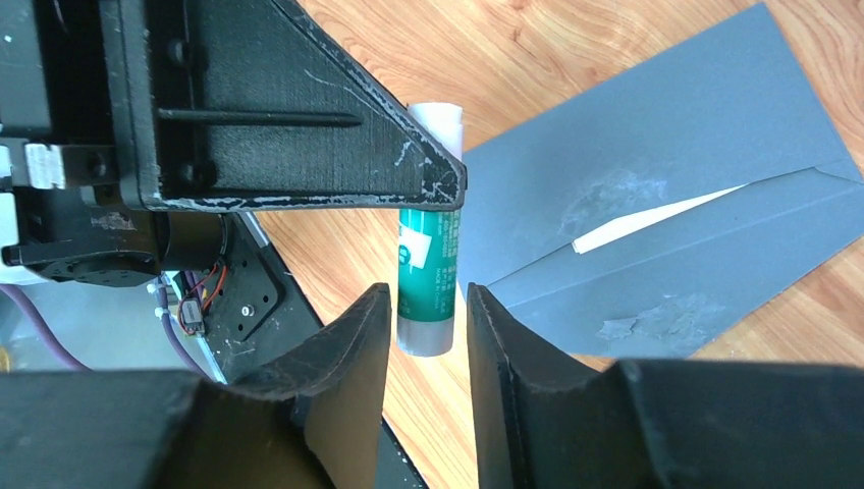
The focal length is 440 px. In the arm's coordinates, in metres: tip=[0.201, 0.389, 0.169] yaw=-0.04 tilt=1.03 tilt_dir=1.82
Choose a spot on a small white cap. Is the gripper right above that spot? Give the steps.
Small white cap: pixel (424, 338)
Spot straight below the gripper: (523, 287)
Error right in the image ≈ 0.013 m (as if seen from straight overhead; perspective puts the point's pixel left of the landing spot)
Error up in the image ≈ -0.013 m
Image right, in the arm's axes = (cos(yaw), sin(yaw)) = (cos(-0.04), sin(-0.04)) = (0.999, -0.040)
Image up, in the arm's axes = (-sin(yaw), cos(yaw)) = (0.040, 0.999)
Move = error right · image right + error up · image up = 0.013 · (0.999, -0.040) + (-0.013) · (0.040, 0.999) = (0.012, -0.014) m
Goal = tip + move = (0.201, 0.389) + (0.012, -0.014) = (0.213, 0.375) m
Distance to move = √(0.012² + (-0.014)²) = 0.018 m
Lined up (within 0.02 m)? 0.018 < 0.02, so yes
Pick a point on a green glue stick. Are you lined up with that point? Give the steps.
Green glue stick: pixel (427, 228)
Spot straight below the gripper: (523, 287)
Error right in the image ≈ 0.015 m (as if seen from straight overhead; perspective puts the point's pixel left of the landing spot)
Error up in the image ≈ 0.021 m
Image right, in the arm's axes = (cos(yaw), sin(yaw)) = (cos(-0.04), sin(-0.04)) = (0.999, -0.040)
Image up, in the arm's axes = (-sin(yaw), cos(yaw)) = (0.040, 0.999)
Move = error right · image right + error up · image up = 0.015 · (0.999, -0.040) + 0.021 · (0.040, 0.999) = (0.016, 0.020) m
Goal = tip + move = (0.201, 0.389) + (0.016, 0.020) = (0.217, 0.409) m
Distance to move = √(0.016² + 0.020²) = 0.026 m
Lined up (within 0.02 m)? 0.026 ≥ 0.02, so no
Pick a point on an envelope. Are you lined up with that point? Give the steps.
Envelope: pixel (706, 122)
Spot straight below the gripper: (523, 287)
Error right in the image ≈ 0.107 m
Error up in the image ≈ 0.092 m
Image right, in the arm's axes = (cos(yaw), sin(yaw)) = (cos(-0.04), sin(-0.04)) = (0.999, -0.040)
Image up, in the arm's axes = (-sin(yaw), cos(yaw)) = (0.040, 0.999)
Move = error right · image right + error up · image up = 0.107 · (0.999, -0.040) + 0.092 · (0.040, 0.999) = (0.111, 0.088) m
Goal = tip + move = (0.201, 0.389) + (0.111, 0.088) = (0.312, 0.477) m
Distance to move = √(0.111² + 0.088²) = 0.142 m
Lined up (within 0.02 m)? 0.142 ≥ 0.02, so no
